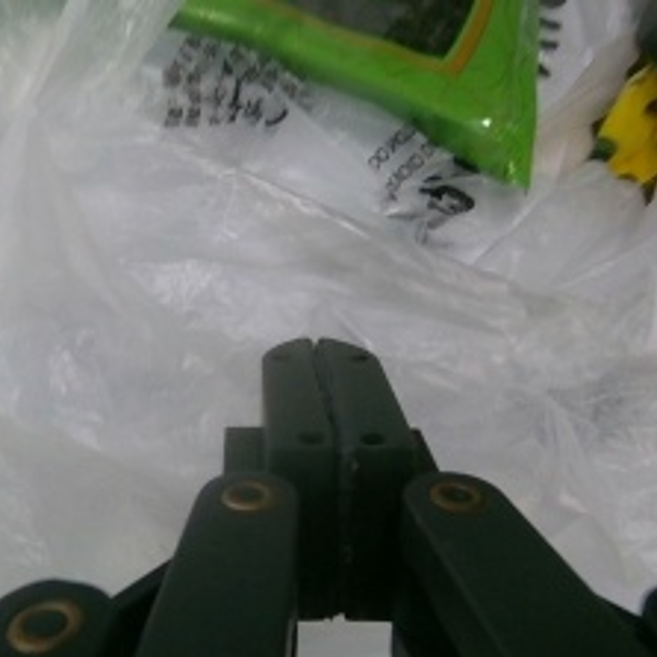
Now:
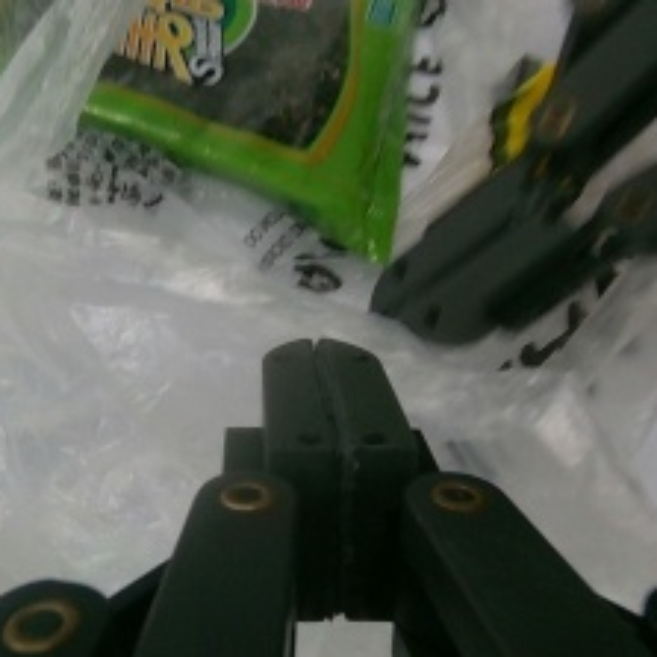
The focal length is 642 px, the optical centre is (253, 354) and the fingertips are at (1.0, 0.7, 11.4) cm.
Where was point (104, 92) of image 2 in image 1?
out of view
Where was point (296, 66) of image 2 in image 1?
out of view
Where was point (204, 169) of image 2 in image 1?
[326, 81]
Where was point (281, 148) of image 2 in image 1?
[414, 56]
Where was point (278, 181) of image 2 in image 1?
[412, 94]
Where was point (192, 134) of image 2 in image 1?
[313, 40]
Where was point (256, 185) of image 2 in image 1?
[384, 99]
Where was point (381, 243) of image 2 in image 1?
[521, 165]
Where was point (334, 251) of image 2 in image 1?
[467, 171]
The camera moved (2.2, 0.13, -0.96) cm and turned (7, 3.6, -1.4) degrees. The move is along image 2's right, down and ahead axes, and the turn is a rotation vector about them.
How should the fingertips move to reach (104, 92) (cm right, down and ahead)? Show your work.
Same point in image 1: out of view, so can't triangulate
Estimated depth ≈ 15.8 cm
Right of the camera = (x − centre x) × depth ÷ focal length = (104 − 253) × 15.8 ÷ 642 = -3.7 cm
Down from the camera = (y − centre y) × depth ÷ focal length = (92 − 354) × 15.8 ÷ 642 = -6.4 cm
From the fingertips = (right, down, depth) − fingertips = (-3.7, -6.4, 15.8) − (1.0, 0.7, 11.4) = (-4.7, -7.1, 4.4) cm
If I closed now, would that point be between the fingertips? no
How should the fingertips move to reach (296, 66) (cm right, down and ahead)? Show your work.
Same point in image 1: out of view, so can't triangulate
Estimated depth ≈ 17.0 cm
Right of the camera = (x − centre x) × depth ÷ focal length = (296 − 253) × 17.0 ÷ 642 = 1.1 cm
Down from the camera = (y − centre y) × depth ÷ focal length = (66 − 354) × 17.0 ÷ 642 = -7.6 cm
From the fingertips = (right, down, depth) − fingertips = (1.1, -7.6, 17.0) − (1.0, 0.7, 11.4) = (0.1, -8.3, 5.6) cm
If I closed now, would that point be between the fingertips? no
